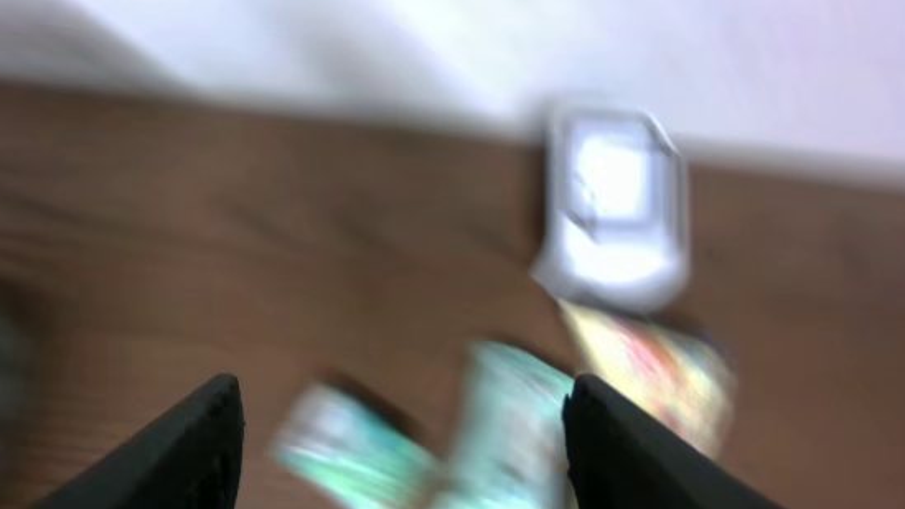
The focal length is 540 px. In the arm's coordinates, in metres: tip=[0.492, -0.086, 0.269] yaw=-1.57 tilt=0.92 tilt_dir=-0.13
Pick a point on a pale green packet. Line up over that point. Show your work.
Pale green packet: at (342, 448)
Spot straight below the gripper: (327, 453)
Error right in the picture ≈ 0.009 m
Error up in the picture ≈ 0.003 m
Picture right, in the arm's axes = (cos(yaw), sin(yaw)) = (cos(-1.57), sin(-1.57)) = (0.001, -1.000)
Picture up, in the arm's axes = (-sin(yaw), cos(yaw)) = (1.000, 0.001)
Move = error right × picture right + error up × picture up = 0.009 × (0.001, -1.000) + 0.003 × (1.000, 0.001) = (0.003, -0.009) m
Target = tip + move = (0.492, -0.086) + (0.003, -0.009) = (0.495, -0.095) m
Distance to move = √(0.003² + (-0.009)²) = 0.009 m
Already lined up (within 0.02 m)? 0.009 < 0.02, so yes
